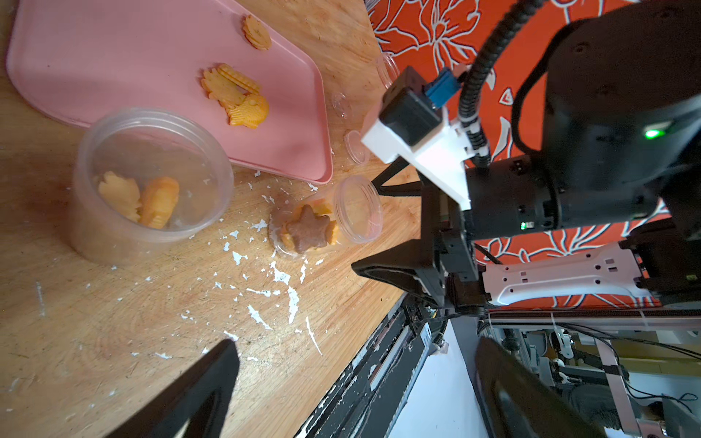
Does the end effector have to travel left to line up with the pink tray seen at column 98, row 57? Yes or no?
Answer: Yes
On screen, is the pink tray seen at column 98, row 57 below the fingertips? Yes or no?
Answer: No
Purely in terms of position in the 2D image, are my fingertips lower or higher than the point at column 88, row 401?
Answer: Higher
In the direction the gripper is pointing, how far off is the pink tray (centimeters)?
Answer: 18.2 cm
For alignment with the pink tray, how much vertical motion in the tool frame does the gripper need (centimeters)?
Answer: Up 10.4 cm
